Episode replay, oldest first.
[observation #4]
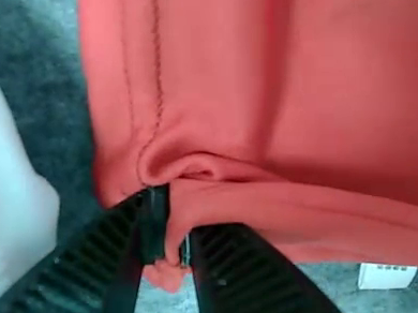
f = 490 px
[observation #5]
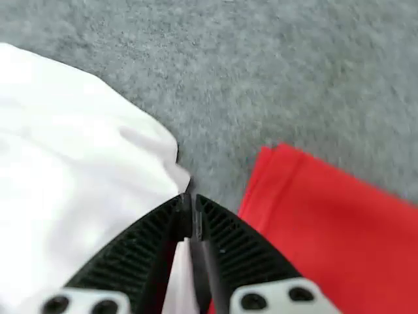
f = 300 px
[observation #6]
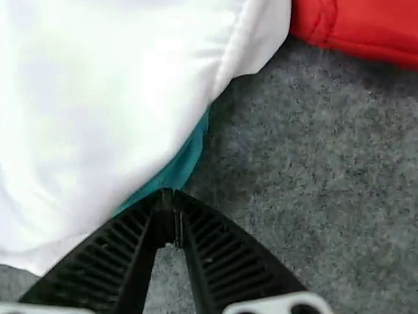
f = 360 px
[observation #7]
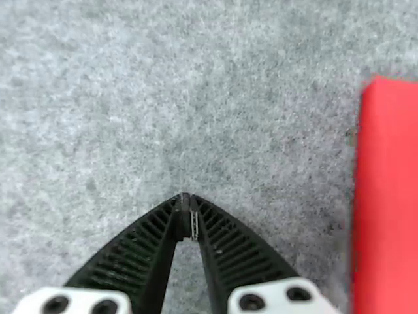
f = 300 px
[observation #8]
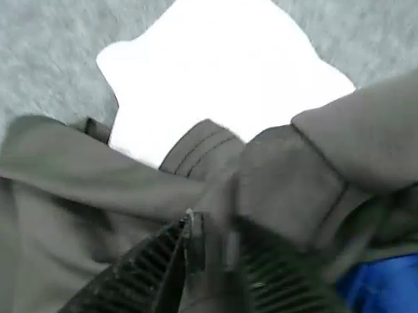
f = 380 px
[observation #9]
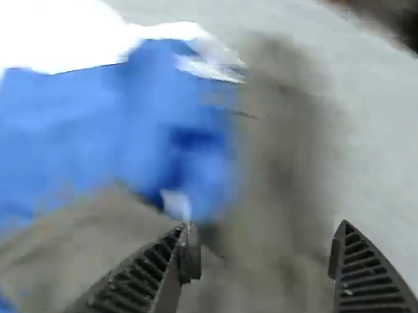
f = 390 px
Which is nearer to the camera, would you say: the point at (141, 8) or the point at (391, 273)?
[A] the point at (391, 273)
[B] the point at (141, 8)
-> [A] the point at (391, 273)
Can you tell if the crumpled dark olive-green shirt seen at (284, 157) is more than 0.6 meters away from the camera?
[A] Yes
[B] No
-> [B] No
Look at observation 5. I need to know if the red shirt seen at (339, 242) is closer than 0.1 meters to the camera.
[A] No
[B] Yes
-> [A] No
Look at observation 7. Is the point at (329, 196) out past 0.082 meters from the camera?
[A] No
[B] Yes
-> [B] Yes
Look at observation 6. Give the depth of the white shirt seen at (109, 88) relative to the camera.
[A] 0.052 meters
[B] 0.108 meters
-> [B] 0.108 meters
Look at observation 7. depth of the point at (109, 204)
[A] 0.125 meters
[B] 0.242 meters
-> [A] 0.125 meters
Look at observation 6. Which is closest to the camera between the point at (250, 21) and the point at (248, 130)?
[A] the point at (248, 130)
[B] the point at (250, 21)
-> [B] the point at (250, 21)
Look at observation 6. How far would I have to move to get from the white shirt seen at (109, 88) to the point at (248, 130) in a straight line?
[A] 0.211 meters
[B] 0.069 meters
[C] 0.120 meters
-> [B] 0.069 meters
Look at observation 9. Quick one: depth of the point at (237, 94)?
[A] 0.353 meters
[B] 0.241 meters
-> [A] 0.353 meters
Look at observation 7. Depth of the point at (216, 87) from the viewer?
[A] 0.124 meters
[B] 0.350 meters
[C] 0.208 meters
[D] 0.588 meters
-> [A] 0.124 meters
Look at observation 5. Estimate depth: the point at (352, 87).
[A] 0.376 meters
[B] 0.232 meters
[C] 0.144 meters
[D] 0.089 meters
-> [B] 0.232 meters
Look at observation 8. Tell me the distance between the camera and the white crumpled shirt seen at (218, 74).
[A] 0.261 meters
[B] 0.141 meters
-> [A] 0.261 meters
